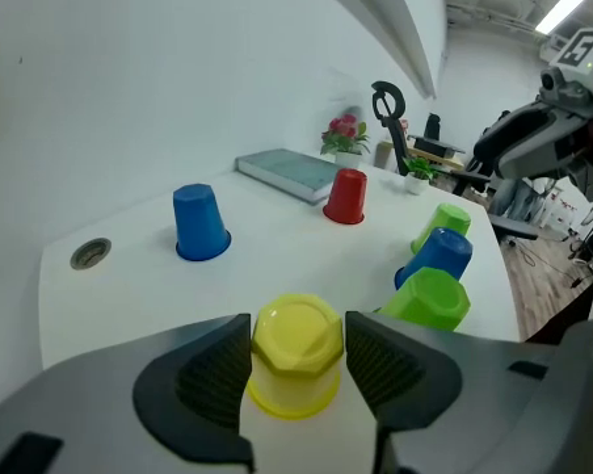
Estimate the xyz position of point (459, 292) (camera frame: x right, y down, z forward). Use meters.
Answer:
(0.116, 0.042, 0.116)

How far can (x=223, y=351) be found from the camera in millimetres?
72

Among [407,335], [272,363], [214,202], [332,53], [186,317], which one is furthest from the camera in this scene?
[332,53]

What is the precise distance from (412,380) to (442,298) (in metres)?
0.085

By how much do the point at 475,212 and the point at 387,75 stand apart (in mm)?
1144

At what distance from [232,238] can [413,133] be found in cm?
337.9

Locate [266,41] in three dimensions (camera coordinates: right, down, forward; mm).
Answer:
(-74, -469, 346)

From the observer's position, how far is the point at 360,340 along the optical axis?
0.085 meters

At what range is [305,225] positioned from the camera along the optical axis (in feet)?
1.016

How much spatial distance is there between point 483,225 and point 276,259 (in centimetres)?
47.6

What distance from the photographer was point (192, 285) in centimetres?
20.4

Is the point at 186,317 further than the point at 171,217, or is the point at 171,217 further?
the point at 171,217

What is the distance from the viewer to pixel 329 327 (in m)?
0.096

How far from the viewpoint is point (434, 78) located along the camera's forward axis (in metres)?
1.907

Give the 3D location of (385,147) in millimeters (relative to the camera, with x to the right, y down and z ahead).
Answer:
(672, -670, 1330)

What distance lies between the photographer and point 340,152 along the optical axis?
453 mm

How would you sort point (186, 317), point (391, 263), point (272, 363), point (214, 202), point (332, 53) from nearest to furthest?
point (272, 363)
point (186, 317)
point (214, 202)
point (391, 263)
point (332, 53)

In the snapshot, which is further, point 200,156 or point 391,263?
point 200,156

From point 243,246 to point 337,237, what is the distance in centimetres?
13.7

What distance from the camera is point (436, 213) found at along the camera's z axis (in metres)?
0.234

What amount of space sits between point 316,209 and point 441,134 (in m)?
4.827

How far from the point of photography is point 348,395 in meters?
0.130

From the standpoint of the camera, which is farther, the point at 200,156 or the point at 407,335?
the point at 200,156
